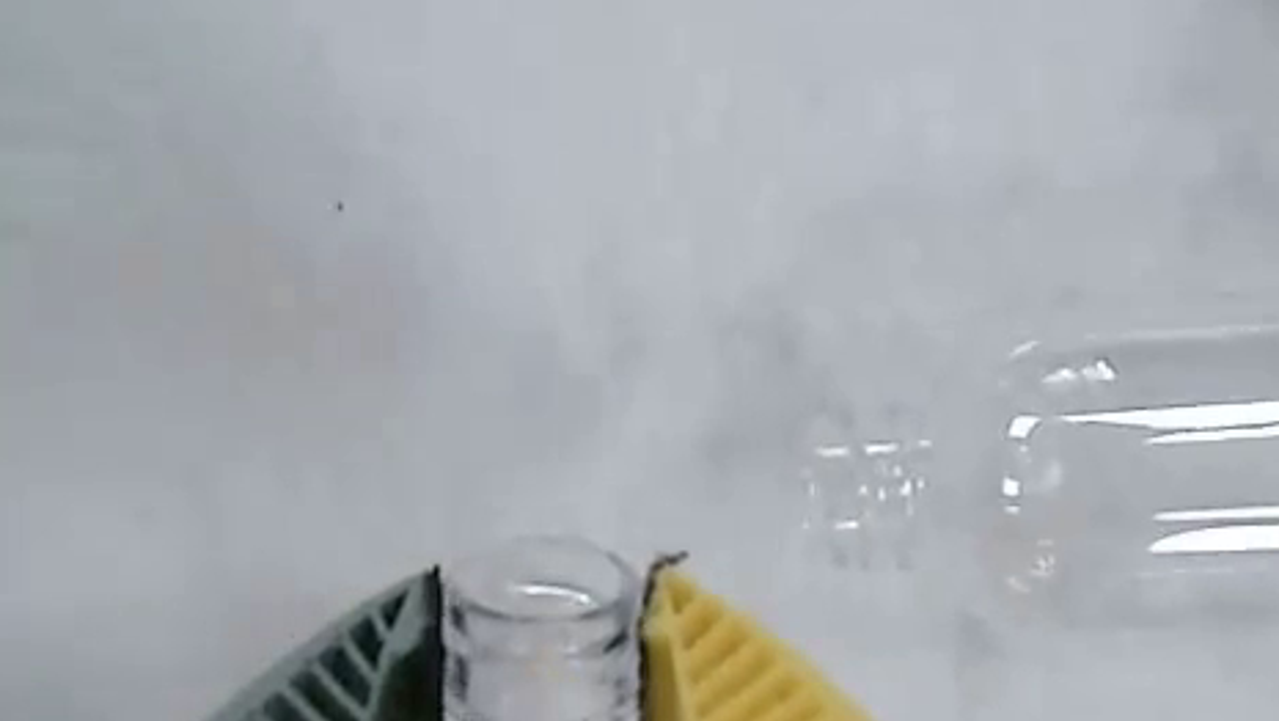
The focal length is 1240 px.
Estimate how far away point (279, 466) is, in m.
0.178
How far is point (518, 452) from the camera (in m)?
0.174
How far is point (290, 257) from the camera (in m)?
0.175
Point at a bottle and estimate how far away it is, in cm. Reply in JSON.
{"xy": [1247, 471], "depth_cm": 16.5}
